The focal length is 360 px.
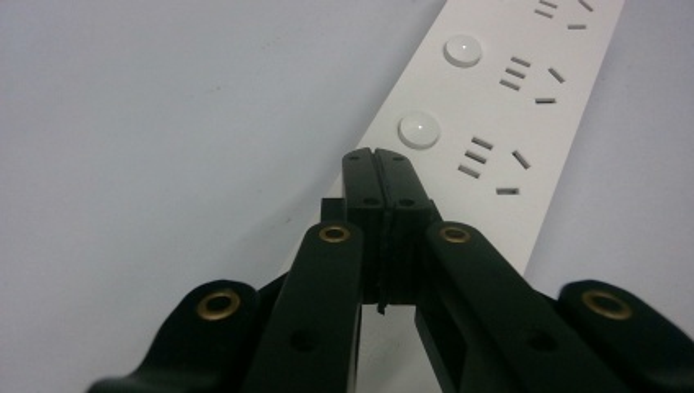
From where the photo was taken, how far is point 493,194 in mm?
123

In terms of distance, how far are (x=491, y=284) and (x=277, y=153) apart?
12.3cm

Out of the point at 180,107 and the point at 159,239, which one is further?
the point at 180,107

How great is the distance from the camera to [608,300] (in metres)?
0.060

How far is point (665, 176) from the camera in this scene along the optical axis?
15.7cm

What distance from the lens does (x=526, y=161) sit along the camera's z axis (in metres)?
0.127

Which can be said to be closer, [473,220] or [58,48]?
[473,220]

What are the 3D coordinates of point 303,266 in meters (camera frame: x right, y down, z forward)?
(-0.008, 0.013, 0.066)

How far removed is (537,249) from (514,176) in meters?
0.041

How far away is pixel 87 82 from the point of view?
0.597ft

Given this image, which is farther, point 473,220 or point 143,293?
point 143,293

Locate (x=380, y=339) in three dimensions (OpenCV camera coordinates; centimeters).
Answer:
(0.8, 3.6, 9.0)

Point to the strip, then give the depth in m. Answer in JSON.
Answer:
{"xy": [508, 105], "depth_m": 0.136}

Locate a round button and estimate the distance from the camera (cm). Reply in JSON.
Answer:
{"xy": [418, 130], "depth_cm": 13.1}

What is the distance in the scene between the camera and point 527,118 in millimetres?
133

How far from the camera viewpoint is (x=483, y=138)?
5.15 inches

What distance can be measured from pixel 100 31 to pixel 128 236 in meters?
0.124

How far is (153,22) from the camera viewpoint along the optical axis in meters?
0.197
